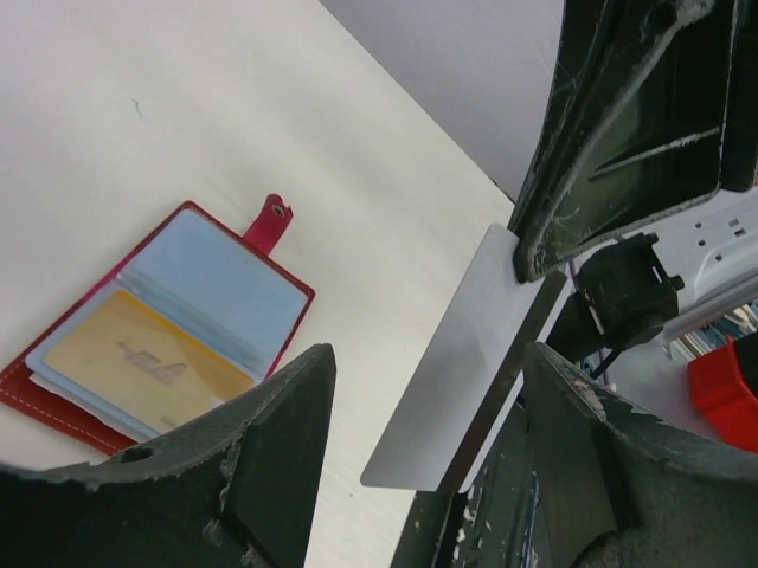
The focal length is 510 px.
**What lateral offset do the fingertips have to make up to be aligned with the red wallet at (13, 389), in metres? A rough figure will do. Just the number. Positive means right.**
-0.18

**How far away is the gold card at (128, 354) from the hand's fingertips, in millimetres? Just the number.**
179

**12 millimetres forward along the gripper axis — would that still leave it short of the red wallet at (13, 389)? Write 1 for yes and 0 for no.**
1

